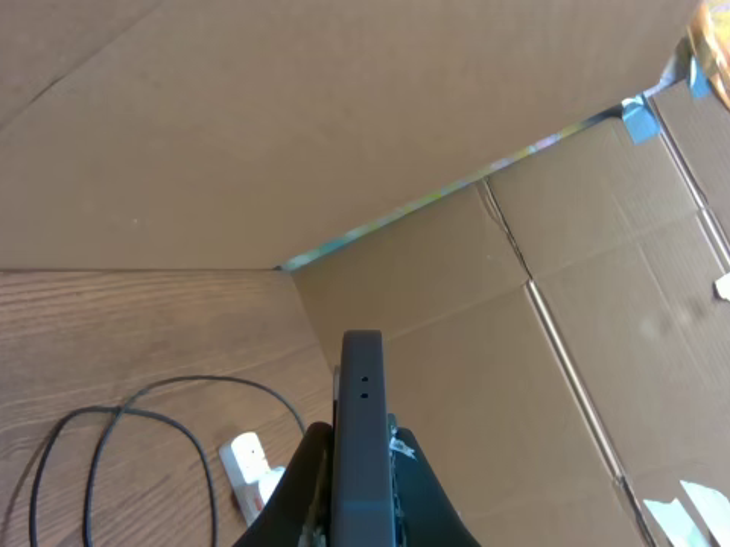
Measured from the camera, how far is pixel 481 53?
0.491 metres

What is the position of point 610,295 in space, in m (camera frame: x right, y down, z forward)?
(0.435, 0.039, 0.869)

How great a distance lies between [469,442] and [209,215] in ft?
2.149

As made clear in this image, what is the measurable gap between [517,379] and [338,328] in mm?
371

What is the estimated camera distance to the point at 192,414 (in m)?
0.637

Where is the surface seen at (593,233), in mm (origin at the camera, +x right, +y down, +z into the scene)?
(409, -72, 878)

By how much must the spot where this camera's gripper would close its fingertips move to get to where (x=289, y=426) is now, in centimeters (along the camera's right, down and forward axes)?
(-12.4, 21.9, 72.2)

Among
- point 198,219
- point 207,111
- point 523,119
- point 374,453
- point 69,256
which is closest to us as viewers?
point 374,453

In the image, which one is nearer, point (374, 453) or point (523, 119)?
point (374, 453)

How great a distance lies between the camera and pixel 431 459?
0.969m

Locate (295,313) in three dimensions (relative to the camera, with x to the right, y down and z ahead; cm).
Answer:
(-14.1, 8.2, 101.3)

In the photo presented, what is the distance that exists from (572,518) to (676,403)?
0.276 metres

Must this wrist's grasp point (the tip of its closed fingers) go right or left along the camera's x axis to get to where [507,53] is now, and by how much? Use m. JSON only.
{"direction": "right", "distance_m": 0.149}

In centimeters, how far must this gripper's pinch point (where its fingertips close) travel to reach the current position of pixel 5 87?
31.5

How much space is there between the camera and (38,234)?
0.461 m

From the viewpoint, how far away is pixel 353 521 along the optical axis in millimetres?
67

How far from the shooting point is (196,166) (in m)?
0.466

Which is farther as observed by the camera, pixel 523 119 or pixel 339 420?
pixel 523 119

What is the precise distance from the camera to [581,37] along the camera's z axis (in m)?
0.553

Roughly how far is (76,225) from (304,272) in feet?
1.996

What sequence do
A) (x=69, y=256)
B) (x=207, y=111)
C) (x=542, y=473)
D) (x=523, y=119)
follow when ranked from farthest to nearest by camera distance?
1. (x=542, y=473)
2. (x=523, y=119)
3. (x=69, y=256)
4. (x=207, y=111)

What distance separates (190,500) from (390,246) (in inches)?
23.25

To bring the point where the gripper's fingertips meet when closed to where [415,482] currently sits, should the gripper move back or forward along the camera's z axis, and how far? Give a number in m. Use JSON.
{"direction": "back", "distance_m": 0.026}

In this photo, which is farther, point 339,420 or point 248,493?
point 248,493

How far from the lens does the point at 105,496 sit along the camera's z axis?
1.594 feet

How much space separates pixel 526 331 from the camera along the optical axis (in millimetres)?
913

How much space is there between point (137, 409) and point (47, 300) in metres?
0.153
